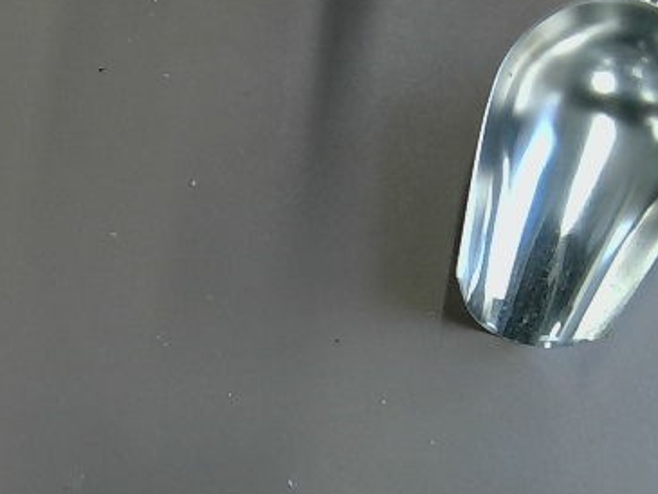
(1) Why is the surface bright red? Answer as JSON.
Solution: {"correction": "The surface isn't bright red; it's grey."}
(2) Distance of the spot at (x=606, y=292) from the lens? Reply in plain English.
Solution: 36 cm.
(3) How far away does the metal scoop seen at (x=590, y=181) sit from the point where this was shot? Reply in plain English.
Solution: The metal scoop seen at (x=590, y=181) sits about 36 cm away.
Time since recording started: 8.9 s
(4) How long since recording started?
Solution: It has been 8.9 s since recording started.
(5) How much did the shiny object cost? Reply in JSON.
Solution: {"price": null, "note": "can't tell from the photo"}
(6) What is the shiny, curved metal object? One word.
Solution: Scoop
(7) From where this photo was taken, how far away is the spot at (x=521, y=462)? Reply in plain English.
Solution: Somewhere near 36 cm.
